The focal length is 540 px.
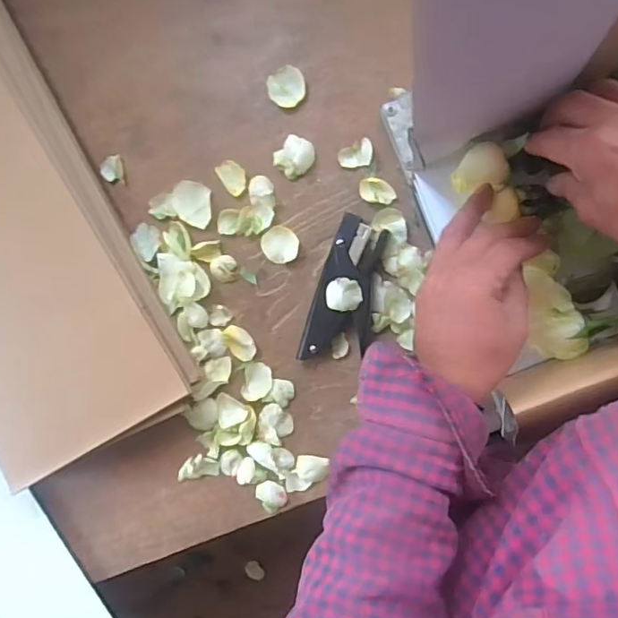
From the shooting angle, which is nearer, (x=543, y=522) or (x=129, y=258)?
(x=543, y=522)

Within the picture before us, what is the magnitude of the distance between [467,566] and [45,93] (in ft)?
1.875

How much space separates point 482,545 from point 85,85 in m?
0.571

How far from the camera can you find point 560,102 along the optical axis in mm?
363

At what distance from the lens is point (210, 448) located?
572 mm

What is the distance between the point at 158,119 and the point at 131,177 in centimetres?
6.6

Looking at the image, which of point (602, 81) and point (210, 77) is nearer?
point (602, 81)

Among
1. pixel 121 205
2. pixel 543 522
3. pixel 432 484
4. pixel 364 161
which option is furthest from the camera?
pixel 121 205

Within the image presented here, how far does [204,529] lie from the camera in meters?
0.586

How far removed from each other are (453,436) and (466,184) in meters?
0.196

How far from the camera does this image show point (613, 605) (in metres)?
0.217

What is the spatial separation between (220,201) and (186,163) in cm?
5.5

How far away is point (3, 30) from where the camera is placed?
1.871ft

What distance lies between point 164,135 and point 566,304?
1.408ft

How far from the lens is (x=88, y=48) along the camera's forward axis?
0.589 metres

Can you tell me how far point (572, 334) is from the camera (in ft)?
1.235

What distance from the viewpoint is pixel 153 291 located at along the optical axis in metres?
0.561

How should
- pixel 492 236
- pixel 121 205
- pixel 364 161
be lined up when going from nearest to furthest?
pixel 492 236 < pixel 364 161 < pixel 121 205

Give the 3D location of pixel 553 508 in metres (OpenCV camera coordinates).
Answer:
(0.141, 0.115, 0.287)

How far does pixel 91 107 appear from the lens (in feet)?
1.946

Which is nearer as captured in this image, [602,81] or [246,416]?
[602,81]

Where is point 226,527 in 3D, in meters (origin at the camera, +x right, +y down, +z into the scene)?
(-0.086, 0.237, 0.580)

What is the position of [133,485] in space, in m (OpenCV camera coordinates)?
(-0.186, 0.193, 0.598)
